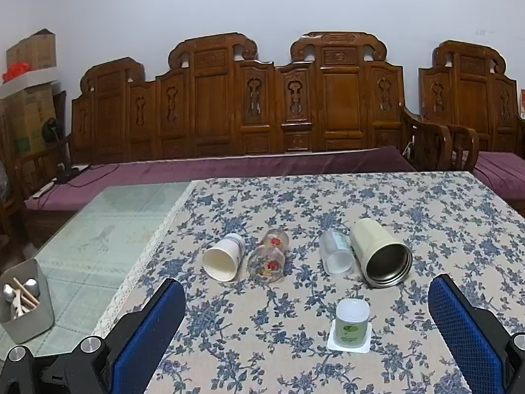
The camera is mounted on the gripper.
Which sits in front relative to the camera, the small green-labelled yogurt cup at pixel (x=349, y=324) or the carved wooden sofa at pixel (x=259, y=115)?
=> small green-labelled yogurt cup
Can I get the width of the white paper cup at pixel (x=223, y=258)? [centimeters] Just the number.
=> 6.9
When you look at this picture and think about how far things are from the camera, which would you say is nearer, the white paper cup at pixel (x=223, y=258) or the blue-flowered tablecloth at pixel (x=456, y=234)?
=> white paper cup
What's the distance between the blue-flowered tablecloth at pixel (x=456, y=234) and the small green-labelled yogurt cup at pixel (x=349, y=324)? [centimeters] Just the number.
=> 41.1
